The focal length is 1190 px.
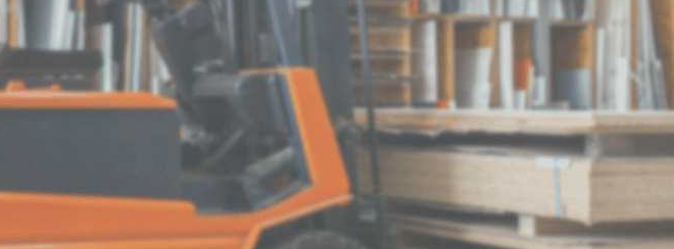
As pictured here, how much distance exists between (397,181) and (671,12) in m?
3.37

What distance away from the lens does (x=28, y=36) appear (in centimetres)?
532

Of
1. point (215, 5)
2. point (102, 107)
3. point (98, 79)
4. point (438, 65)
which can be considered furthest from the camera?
point (438, 65)

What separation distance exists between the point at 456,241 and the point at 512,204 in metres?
0.81

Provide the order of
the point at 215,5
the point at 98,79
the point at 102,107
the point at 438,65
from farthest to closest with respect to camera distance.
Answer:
the point at 438,65, the point at 98,79, the point at 215,5, the point at 102,107

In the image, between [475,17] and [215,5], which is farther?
[475,17]

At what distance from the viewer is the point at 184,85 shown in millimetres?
3992

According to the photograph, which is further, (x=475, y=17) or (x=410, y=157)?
(x=475, y=17)

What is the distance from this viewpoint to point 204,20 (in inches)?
157

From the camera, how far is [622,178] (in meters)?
3.50

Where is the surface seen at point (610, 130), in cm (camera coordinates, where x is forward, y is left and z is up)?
(353, -80, -2)

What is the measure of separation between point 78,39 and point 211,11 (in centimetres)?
131

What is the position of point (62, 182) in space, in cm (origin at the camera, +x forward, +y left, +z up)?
(320, 74, -16)

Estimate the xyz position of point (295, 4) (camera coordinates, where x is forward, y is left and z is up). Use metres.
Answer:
(4.26, 0.15, 0.43)

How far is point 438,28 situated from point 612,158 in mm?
2899

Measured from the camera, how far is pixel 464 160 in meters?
4.06

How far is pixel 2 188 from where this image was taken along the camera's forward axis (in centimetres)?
309

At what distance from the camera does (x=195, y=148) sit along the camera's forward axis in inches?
157

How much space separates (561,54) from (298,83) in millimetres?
3722

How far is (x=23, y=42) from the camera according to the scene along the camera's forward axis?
521 cm

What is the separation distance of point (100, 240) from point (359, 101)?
2791mm

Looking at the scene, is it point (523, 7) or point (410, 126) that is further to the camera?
point (523, 7)

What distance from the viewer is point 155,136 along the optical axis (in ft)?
10.9
